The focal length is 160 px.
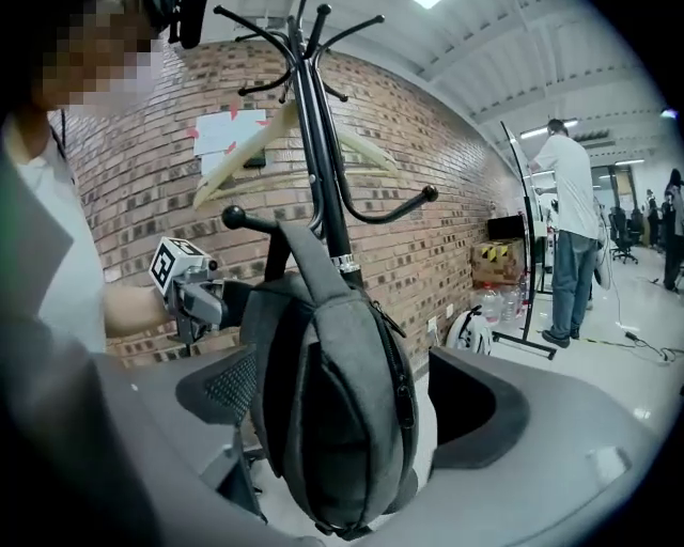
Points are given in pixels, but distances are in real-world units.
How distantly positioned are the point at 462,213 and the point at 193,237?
1716 mm

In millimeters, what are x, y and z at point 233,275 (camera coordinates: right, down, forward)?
(-383, 13, 505)

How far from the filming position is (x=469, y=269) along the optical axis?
1224mm

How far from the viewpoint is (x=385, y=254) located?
2.557ft

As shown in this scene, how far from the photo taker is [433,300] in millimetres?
986

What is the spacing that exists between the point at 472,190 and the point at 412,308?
4.650 feet

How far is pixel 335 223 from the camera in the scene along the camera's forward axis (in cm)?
20.7

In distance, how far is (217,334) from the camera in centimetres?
48.4

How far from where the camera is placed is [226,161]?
21.4cm

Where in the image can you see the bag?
(331, 406)

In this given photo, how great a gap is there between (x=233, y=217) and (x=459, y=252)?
4.692 ft

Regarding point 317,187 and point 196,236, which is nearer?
point 317,187

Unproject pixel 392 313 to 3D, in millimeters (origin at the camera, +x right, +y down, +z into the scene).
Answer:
(269, 225, 827)

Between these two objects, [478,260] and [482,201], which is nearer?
[478,260]

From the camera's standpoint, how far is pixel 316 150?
7.38 inches

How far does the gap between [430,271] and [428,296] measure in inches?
6.21

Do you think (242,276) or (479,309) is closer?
(242,276)

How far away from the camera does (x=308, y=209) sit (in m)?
0.609
